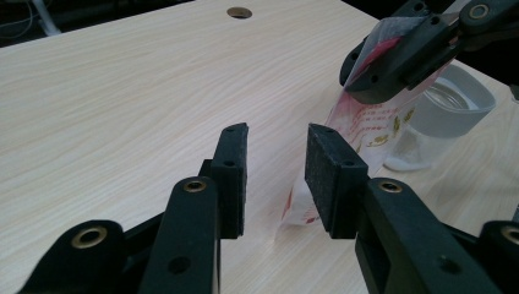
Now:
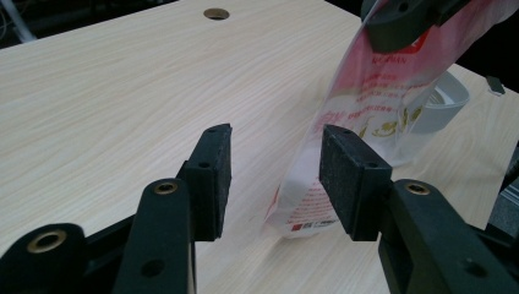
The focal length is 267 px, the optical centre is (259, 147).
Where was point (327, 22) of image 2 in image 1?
[348, 25]
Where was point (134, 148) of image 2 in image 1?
[159, 139]
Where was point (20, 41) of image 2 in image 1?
[45, 33]
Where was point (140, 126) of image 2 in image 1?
[165, 118]
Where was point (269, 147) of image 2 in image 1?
[289, 144]
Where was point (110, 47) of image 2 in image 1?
[138, 41]
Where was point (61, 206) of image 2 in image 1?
[91, 189]
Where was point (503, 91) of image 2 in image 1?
out of view
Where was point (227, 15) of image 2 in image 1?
[249, 14]
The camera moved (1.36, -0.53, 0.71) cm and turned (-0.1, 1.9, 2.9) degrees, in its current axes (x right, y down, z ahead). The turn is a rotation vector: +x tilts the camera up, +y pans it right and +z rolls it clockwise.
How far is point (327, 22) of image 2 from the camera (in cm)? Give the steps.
Match in image 1: (348, 25)
Lens distortion: small
With the camera's turn undone = (348, 25) rotated by (0.1, -1.9, -2.9) degrees = (332, 22)
Disparity in x = 332 − 327 = 5 px, too small to triangulate
Depth by eye ≈ 53.5 cm
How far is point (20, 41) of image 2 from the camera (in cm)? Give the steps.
Match in image 1: (45, 33)
Lens distortion: small
With the camera's turn undone = (45, 33) rotated by (0.1, -1.9, -2.9) degrees = (24, 41)
Disparity in x = 24 − 20 = 4 px, too small to triangulate
Depth by eye ≈ 131.5 cm
